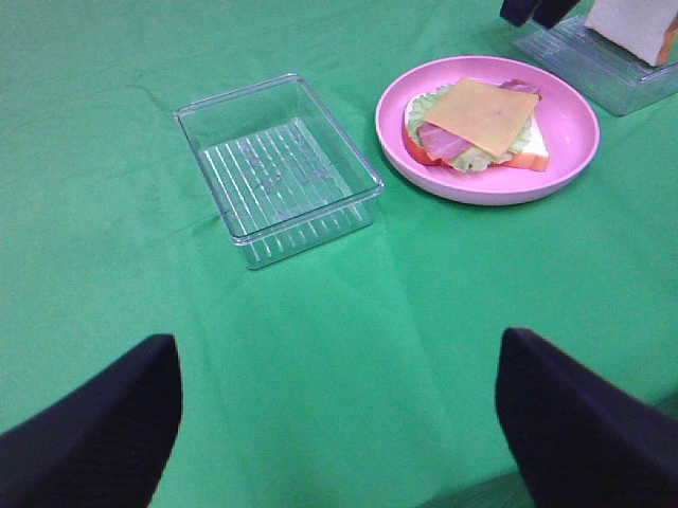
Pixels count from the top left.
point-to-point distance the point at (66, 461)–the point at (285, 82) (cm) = 50.1
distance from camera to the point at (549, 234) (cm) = 45.5
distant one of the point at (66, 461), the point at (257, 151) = point at (257, 151)
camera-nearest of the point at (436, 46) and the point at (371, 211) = point at (371, 211)
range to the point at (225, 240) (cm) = 46.5
